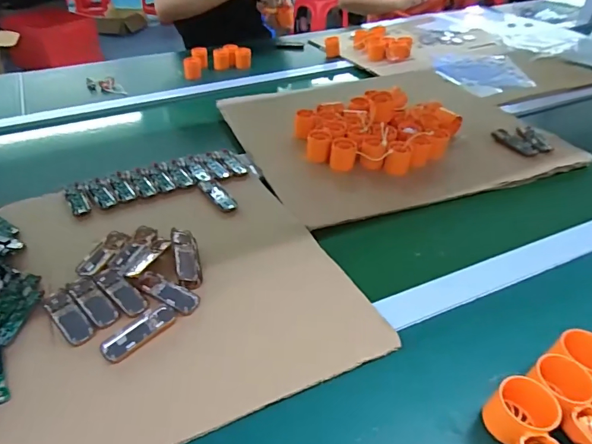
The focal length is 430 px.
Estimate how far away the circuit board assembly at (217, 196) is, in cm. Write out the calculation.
Edges: (204, 181), (232, 211)
Physical span ≈ 6.2 cm
Span in pixels = sqrt((232 - 204)^2 + (211 - 181)^2) = 41 px
Distance = focal length * physical span / span in pixels = 430 * 6.2 / 41 = 65.0 cm
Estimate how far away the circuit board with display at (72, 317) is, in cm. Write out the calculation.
Edges: (51, 294), (85, 342)
Physical span ≈ 6.5 cm
Span in pixels = sqrt((85 - 51)^2 + (342 - 294)^2) = 59 px
Distance = focal length * physical span / span in pixels = 430 * 6.5 / 59 = 47.4 cm
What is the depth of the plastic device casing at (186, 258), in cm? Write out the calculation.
Edges: (182, 230), (191, 289)
Physical span ≈ 7.4 cm
Span in pixels = sqrt((191 - 182)^2 + (289 - 230)^2) = 60 px
Distance = focal length * physical span / span in pixels = 430 * 7.4 / 60 = 53.0 cm
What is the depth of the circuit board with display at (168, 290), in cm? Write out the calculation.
Edges: (139, 276), (196, 308)
Physical span ≈ 7.6 cm
Span in pixels = sqrt((196 - 139)^2 + (308 - 276)^2) = 65 px
Distance = focal length * physical span / span in pixels = 430 * 7.6 / 65 = 50.3 cm
